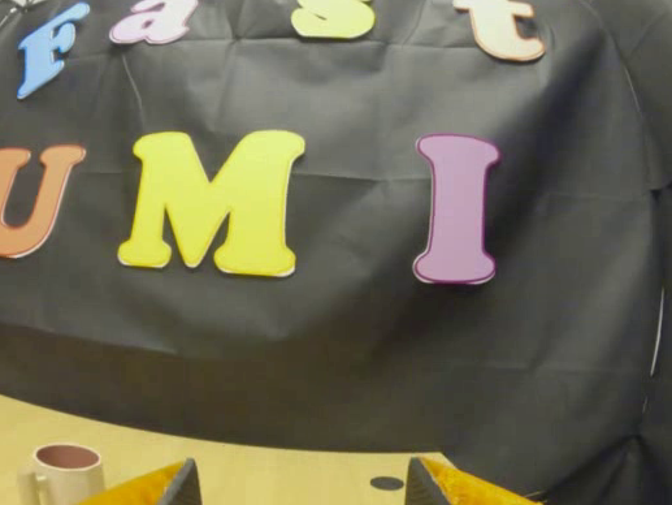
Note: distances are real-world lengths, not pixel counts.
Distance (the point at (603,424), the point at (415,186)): 622 millimetres
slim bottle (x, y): can't see any slim bottle
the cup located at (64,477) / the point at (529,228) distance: 815 millimetres
